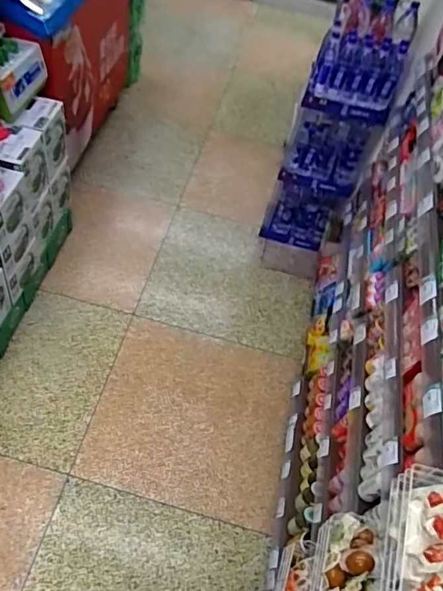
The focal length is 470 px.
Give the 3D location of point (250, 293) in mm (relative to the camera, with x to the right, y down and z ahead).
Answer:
(119, 16, 2286)

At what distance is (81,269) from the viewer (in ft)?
7.159

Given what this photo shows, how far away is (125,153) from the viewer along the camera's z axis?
108.35 inches

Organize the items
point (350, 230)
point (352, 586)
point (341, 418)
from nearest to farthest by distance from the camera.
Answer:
point (352, 586) → point (341, 418) → point (350, 230)

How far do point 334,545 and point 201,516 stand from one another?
871 mm

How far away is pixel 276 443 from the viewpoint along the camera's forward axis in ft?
5.853

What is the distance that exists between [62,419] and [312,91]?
156.8 cm

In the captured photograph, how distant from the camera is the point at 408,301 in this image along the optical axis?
1318 millimetres

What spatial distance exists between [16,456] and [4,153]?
3.513ft

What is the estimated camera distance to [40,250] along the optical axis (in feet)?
6.433

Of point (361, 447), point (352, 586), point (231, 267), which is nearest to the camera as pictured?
point (352, 586)

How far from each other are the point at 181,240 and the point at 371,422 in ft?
4.729

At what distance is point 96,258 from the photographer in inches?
88.58

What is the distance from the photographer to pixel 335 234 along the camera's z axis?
2362 millimetres

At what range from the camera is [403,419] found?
3.607ft

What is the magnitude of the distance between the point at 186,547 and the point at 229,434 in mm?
469

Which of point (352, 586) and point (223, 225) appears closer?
point (352, 586)

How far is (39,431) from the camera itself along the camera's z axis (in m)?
1.612

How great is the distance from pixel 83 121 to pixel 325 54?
1.108 meters

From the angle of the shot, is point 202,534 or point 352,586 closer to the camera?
point 352,586

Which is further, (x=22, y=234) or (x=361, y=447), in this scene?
(x=22, y=234)

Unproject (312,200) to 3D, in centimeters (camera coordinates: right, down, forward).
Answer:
(39.6, -39.7, 244.1)

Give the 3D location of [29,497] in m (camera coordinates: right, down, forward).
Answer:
(-0.664, 0.693, 1.442)
